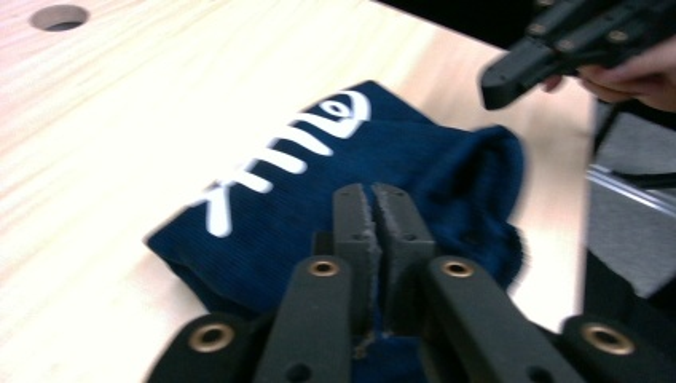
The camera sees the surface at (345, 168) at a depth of 21.3 centimetres.
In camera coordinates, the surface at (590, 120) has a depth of 35.4 centimetres.
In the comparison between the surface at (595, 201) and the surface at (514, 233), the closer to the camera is the surface at (514, 233).
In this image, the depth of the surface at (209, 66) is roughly 32.7 centimetres.
